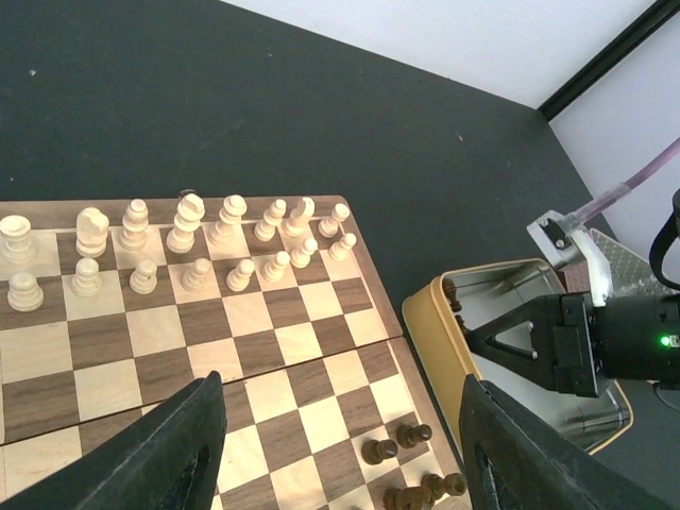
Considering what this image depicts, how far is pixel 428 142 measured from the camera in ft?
1.864

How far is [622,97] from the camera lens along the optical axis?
0.762 m

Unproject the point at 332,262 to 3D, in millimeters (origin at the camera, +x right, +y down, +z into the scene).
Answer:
(-8, 3, 353)

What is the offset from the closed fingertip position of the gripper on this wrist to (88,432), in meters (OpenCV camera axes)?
(-0.134, 0.059, 0.122)

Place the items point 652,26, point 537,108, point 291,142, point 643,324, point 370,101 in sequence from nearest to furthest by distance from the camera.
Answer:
point 643,324
point 291,142
point 370,101
point 652,26
point 537,108

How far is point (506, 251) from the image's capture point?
53.1 cm

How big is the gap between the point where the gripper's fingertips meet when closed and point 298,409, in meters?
0.197

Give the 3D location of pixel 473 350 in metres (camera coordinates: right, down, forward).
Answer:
(0.112, 0.077, 0.350)

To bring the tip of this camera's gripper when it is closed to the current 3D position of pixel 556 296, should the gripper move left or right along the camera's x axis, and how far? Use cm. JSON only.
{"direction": "right", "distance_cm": 14.9}

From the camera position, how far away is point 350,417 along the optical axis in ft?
0.964

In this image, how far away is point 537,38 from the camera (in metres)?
0.706

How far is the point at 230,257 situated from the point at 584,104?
2.702ft

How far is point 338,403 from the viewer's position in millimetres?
294

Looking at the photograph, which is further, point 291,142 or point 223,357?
point 291,142

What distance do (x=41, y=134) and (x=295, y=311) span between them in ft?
0.770

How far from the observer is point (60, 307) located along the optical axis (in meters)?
0.240

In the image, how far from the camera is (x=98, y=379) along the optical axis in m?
0.231

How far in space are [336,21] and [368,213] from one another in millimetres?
334

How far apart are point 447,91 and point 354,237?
0.448 m

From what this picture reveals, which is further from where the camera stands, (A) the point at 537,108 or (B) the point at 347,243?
(A) the point at 537,108

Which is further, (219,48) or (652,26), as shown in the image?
(652,26)

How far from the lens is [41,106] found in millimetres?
323

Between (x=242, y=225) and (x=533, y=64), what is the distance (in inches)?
27.38

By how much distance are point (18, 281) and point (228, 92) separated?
289mm

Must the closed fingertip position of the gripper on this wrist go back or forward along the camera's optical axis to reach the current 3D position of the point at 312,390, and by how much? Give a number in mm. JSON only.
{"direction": "forward", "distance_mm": 194}

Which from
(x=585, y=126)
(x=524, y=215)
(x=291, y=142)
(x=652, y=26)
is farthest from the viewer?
(x=585, y=126)

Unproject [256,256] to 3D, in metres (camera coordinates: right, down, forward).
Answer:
(-0.065, -0.002, 0.321)
